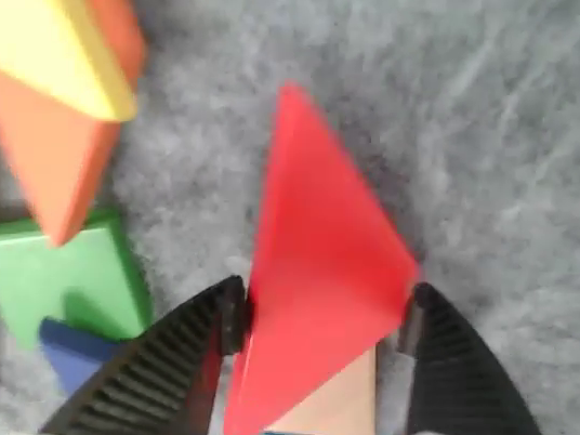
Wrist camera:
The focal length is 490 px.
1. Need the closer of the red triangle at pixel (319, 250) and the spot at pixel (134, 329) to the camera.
the red triangle at pixel (319, 250)
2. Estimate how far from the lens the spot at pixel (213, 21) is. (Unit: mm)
~99 mm
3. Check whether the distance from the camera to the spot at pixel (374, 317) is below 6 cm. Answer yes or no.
no
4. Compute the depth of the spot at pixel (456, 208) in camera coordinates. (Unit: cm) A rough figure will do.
~12 cm
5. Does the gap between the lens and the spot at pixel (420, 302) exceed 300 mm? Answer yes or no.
no
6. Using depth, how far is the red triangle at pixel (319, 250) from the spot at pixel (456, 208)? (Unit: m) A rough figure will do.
~0.04 m
